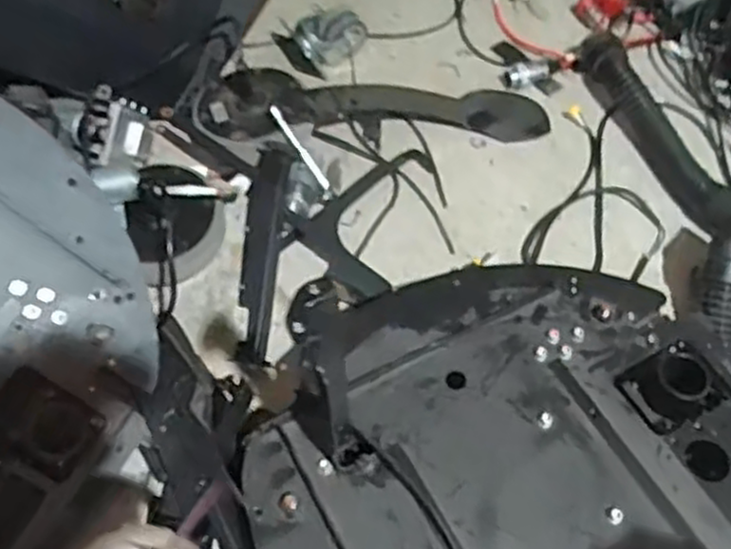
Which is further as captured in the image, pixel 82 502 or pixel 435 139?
pixel 435 139

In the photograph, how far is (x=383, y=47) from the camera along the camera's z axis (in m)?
1.100

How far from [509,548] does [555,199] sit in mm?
478

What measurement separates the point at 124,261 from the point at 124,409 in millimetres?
146

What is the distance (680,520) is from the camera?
0.645 m

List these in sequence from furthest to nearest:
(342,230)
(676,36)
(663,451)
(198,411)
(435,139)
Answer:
1. (676,36)
2. (435,139)
3. (342,230)
4. (198,411)
5. (663,451)

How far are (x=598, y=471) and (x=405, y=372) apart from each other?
194mm

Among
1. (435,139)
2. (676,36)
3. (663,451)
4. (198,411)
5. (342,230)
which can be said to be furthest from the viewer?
(676,36)

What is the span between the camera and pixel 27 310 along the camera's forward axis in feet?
2.297

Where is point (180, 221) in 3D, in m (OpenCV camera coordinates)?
(-0.200, -0.057, 0.825)

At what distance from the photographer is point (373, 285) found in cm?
89.4

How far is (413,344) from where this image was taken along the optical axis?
74.6 cm

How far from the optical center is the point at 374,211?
945 mm

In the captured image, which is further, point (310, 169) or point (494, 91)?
point (494, 91)

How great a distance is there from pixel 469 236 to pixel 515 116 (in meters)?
0.214

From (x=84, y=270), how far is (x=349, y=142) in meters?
0.418

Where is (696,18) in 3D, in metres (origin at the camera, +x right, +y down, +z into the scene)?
(0.478, -0.370, 1.100)

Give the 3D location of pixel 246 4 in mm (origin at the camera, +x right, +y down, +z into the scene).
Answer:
(-154, -350, 986)

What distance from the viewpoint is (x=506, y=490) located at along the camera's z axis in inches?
26.41

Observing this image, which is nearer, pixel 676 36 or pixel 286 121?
pixel 286 121

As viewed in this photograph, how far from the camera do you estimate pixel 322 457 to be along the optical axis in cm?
68.0

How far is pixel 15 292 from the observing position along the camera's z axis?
0.698m

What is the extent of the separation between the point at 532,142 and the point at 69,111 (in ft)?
1.903
